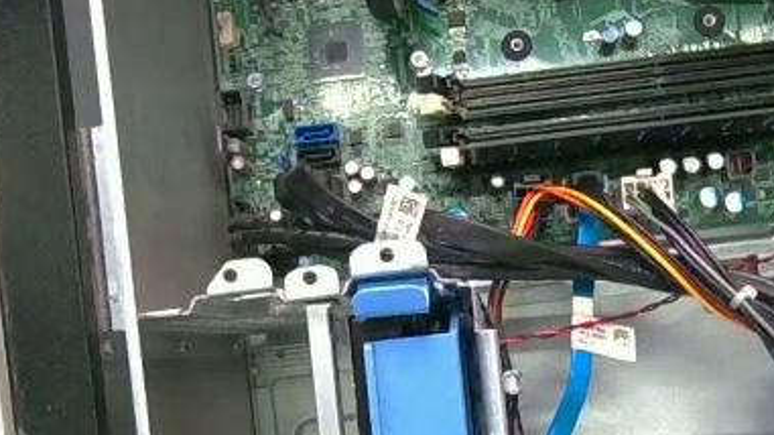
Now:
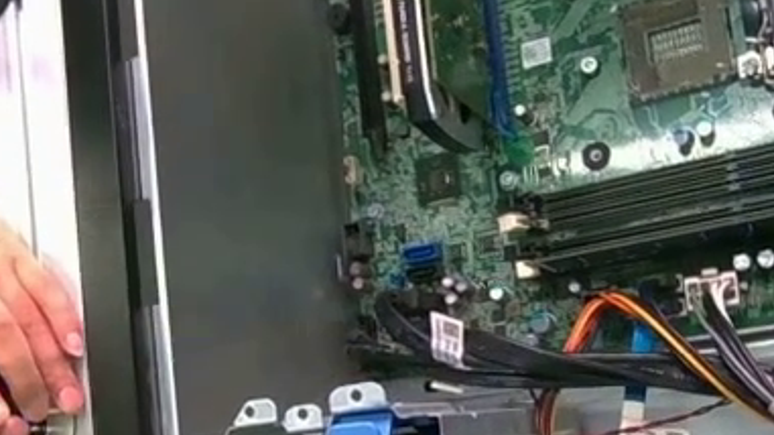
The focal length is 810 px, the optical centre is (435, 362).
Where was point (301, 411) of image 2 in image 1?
[308, 274]
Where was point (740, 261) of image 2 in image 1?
[666, 165]
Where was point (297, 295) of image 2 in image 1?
[190, 163]
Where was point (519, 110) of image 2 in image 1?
out of view
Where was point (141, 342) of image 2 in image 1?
[77, 176]
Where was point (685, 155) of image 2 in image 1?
[609, 54]
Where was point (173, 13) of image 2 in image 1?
out of view
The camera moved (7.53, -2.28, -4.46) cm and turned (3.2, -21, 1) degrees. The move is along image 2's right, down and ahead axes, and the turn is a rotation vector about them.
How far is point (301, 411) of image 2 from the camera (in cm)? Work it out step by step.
In image 1: (308, 274)
Lens distortion: small
Without the rotation = (308, 274) rotated by (-3.2, 21, -1) degrees = (607, 319)
Disparity in x = 607 - 301 = 306 px
Pixels from centre = 607 - 435 = 172 px
Depth = (focal length * move right - pixels from centre * move ahead) / disparity = (810 * 7.53 - 172 * (-4.46)) / 306 = (6099.3 - (-767.12)) / 306 = 6866.42 / 306 = 22.4 cm
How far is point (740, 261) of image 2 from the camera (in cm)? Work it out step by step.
In image 1: (666, 165)
Lens distortion: small
Without the rotation = (666, 165) rotated by (-3.2, 21, -1) degrees = (1033, 171)
Disparity in x = 1033 - 740 = 293 px
Pixels from centre = 1033 - 435 = 598 px
Depth = (focal length * move right - pixels from centre * move ahead) / disparity = (810 * 7.53 - 598 * (-4.46)) / 293 = (6099.3 - (-2667.08)) / 293 = 8766.38 / 293 = 29.9 cm
